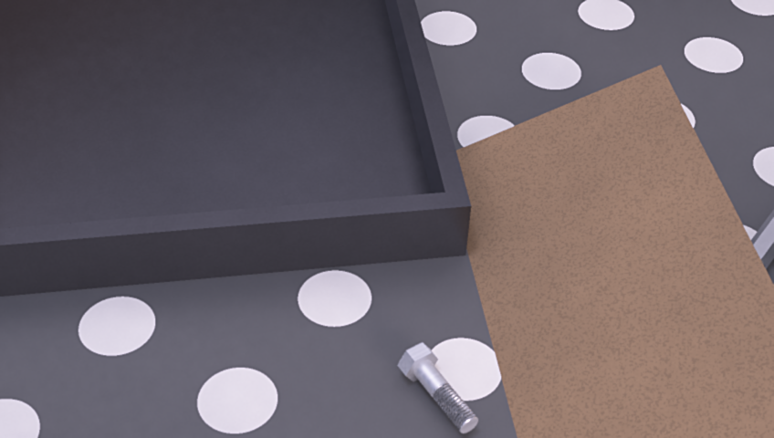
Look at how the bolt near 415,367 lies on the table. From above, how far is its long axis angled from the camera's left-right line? 57°
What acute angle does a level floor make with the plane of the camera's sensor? 45°
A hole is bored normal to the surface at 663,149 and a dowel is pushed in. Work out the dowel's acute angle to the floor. 65°
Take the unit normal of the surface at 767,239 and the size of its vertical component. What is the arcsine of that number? 90°
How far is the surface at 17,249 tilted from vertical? 0°
